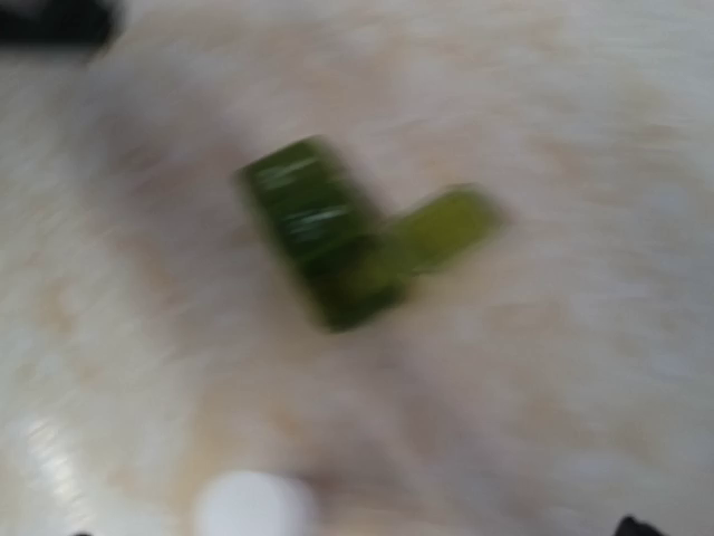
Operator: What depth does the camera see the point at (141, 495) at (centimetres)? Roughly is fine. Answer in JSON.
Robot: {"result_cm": 22}
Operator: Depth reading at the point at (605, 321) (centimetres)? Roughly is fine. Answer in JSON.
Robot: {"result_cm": 23}
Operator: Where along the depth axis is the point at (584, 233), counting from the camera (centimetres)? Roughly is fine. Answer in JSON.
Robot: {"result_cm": 25}
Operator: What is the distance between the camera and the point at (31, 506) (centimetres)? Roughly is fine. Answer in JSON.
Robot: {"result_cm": 22}
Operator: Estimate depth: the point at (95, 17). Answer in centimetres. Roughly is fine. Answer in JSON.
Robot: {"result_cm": 14}
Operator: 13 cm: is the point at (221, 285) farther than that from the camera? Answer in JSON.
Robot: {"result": true}
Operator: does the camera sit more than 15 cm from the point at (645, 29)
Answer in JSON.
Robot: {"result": true}
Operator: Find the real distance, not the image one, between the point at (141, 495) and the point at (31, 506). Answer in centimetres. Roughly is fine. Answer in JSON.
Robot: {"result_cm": 5}
